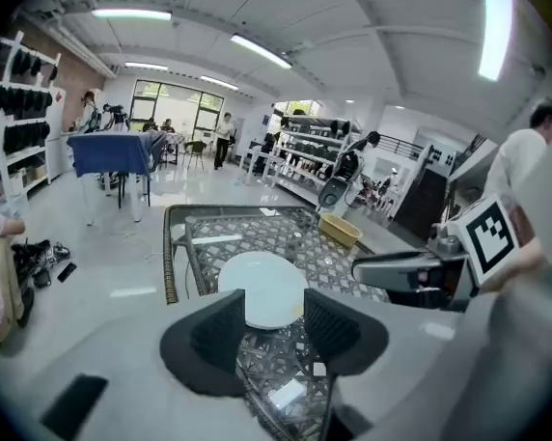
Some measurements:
| the plate at pixel column 262, row 287 distance to camera | 9.7 inches |
| measured depth of point column 269, row 328 | 6.9 inches |
| straight-line distance point column 294, row 146 to the plate at pixel column 262, row 287 | 146.0 inches |
| point column 375, row 112 depth estimate | 86.0 inches |
| direct distance point column 398, row 283–point column 375, row 112 | 141.4 inches |
| farther item, point column 398, row 283 vs point column 294, row 146 | point column 294, row 146 |
| point column 352, row 287 depth estimate | 12.9 inches |
